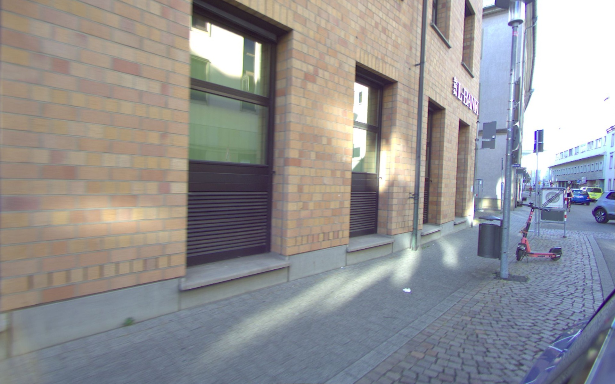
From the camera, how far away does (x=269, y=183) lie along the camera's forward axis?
4.76 m

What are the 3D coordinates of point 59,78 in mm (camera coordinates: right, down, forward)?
(-2051, -890, 2673)

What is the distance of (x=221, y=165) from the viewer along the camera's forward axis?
13.6ft

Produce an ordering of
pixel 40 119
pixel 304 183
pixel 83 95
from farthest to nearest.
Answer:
pixel 304 183 > pixel 83 95 > pixel 40 119

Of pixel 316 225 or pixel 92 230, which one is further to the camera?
pixel 316 225

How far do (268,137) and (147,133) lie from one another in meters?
1.86

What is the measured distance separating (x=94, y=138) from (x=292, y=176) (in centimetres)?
245

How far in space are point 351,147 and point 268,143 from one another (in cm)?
160

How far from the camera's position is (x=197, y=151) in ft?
13.6

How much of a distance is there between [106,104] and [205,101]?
1.43 m

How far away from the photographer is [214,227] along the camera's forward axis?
414 cm

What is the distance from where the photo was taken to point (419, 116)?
7.03 meters

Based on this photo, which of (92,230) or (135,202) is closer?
(92,230)

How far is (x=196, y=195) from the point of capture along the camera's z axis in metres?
3.96

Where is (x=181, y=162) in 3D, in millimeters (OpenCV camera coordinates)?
(-1325, -271, 3455)

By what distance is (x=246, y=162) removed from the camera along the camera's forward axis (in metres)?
4.49

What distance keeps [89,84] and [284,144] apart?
8.10ft

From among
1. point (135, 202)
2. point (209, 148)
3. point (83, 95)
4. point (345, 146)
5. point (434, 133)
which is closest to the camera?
point (83, 95)

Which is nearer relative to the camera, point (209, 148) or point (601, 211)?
point (209, 148)

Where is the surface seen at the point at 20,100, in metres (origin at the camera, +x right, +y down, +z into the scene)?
(-2.21, -0.66, 2.49)

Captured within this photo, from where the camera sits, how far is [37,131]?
2.59 meters

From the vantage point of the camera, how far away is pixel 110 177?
117 inches

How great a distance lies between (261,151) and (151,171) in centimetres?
198
